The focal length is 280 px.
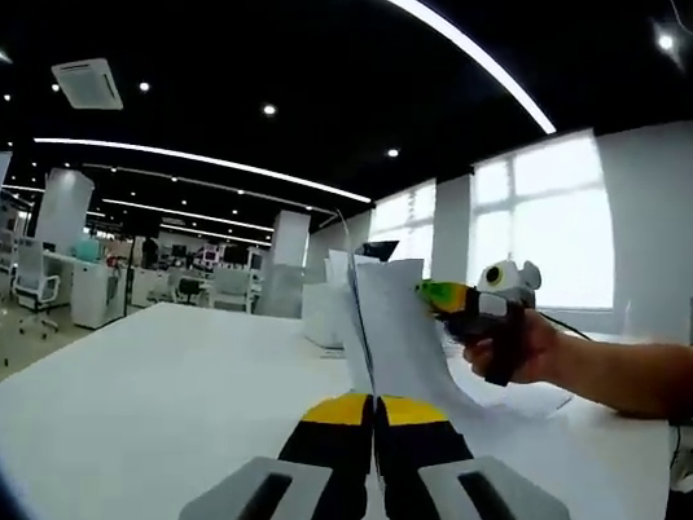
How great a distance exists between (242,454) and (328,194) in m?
5.607

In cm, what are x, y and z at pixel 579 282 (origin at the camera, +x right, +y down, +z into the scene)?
(206.2, 18.6, 176.3)

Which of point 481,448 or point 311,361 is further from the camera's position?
point 311,361

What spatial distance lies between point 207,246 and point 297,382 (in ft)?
21.769

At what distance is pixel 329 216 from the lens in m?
6.294

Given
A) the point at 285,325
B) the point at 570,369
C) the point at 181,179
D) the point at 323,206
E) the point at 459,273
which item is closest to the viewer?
the point at 570,369

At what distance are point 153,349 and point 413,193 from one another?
436.0cm

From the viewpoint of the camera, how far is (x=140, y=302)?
12.743 feet

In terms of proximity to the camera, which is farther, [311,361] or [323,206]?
[323,206]

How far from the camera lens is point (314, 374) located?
1.340 ft

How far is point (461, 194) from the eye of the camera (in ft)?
10.663

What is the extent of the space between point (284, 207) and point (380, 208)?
2276mm

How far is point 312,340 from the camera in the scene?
0.677 m

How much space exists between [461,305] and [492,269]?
0.365 ft

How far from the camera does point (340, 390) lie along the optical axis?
0.350 meters

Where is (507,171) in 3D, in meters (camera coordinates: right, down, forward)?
(1.862, -1.067, 2.684)

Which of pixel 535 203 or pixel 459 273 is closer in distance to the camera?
pixel 535 203

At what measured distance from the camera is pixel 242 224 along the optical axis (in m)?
6.302

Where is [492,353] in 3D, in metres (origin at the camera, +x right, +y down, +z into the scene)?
(0.165, 0.107, 0.265)

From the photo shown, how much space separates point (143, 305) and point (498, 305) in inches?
210.93

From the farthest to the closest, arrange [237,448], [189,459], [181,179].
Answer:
1. [181,179]
2. [237,448]
3. [189,459]

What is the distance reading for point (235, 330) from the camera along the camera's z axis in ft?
2.184

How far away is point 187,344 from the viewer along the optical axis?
0.428 metres
